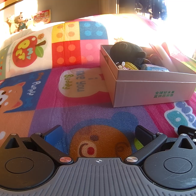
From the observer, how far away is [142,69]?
0.247 m

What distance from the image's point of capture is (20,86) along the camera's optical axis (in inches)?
10.14

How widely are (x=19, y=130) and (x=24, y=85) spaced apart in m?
0.163

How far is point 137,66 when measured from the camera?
255mm

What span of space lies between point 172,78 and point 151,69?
0.064 metres

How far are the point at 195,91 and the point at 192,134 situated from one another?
0.720ft

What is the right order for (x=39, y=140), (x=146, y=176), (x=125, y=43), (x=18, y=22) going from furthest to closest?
(x=18, y=22), (x=125, y=43), (x=39, y=140), (x=146, y=176)

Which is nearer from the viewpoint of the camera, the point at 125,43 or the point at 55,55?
the point at 125,43

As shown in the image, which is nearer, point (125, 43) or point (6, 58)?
point (125, 43)

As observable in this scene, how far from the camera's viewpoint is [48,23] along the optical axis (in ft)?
3.465

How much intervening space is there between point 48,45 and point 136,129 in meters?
0.370

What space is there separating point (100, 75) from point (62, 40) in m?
0.196

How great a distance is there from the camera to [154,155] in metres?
0.058

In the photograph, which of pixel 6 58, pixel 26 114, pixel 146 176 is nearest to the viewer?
pixel 146 176

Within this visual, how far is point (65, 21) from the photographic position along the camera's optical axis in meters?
1.128

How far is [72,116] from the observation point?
17.6 cm

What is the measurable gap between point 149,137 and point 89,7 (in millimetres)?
1583

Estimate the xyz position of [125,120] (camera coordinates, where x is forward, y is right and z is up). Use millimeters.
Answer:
(169, 43, -35)

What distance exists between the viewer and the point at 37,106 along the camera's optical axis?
196mm

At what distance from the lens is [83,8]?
1.103 m

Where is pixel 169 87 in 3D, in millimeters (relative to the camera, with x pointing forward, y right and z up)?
(174, 130, 20)

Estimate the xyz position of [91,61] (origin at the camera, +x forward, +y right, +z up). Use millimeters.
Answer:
(362, -20, 123)
